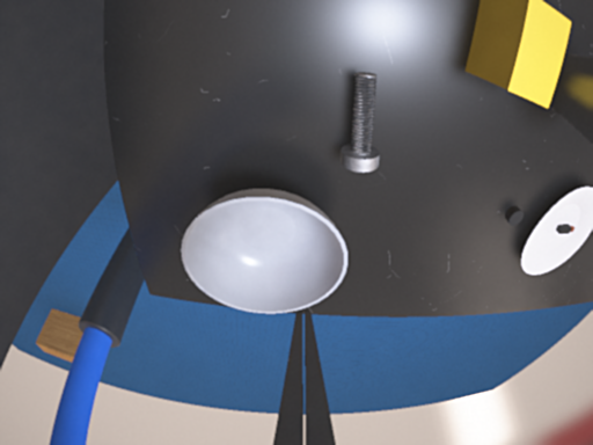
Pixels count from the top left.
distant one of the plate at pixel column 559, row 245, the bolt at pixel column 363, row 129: The plate.
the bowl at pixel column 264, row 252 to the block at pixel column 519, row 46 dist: 11.3 in.
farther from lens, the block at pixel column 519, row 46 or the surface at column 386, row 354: The surface at column 386, row 354.
